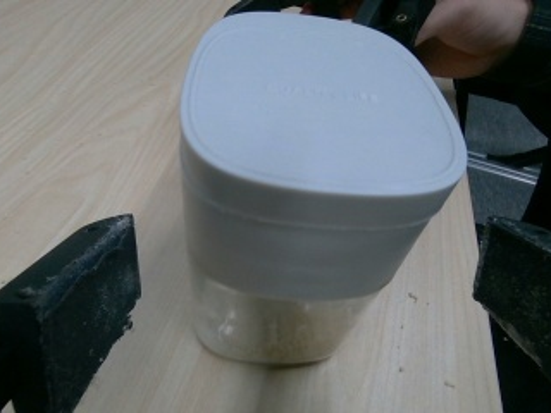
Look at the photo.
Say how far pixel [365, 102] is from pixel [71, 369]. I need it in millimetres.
91 mm
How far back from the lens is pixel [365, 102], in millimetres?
101 mm
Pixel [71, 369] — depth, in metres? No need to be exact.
0.07 m
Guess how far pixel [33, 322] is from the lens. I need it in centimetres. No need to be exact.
6 cm
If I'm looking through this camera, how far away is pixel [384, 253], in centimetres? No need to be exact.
10 cm
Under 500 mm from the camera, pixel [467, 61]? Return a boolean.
true
